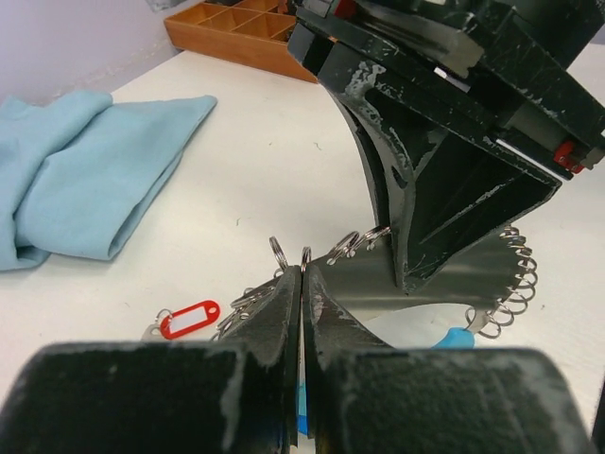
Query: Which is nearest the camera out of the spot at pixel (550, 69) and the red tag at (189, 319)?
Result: spot at pixel (550, 69)
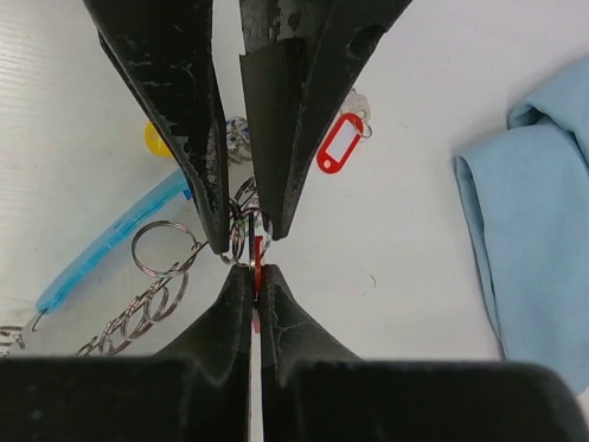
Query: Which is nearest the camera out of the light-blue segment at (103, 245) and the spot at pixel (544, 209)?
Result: light-blue segment at (103, 245)
